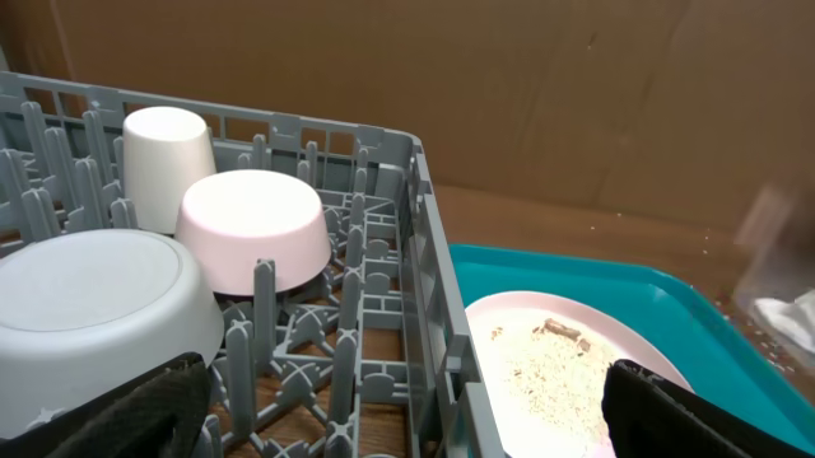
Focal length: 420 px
After a quarter turn to the right, which edge would the white cup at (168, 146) be closer to, the top or bottom? top
If the gripper's lateral error is its position minus the white cup's, with rightward positive in the camera view, is that error negative or positive? positive
